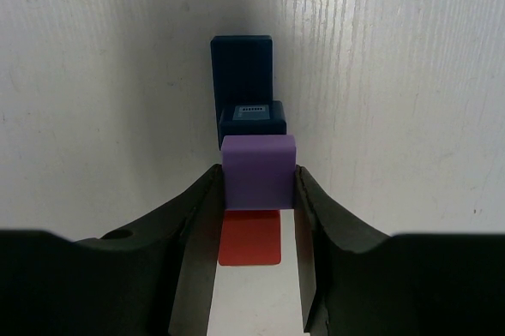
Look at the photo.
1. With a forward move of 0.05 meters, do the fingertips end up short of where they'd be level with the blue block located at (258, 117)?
No.
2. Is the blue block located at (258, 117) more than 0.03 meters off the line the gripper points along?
No.
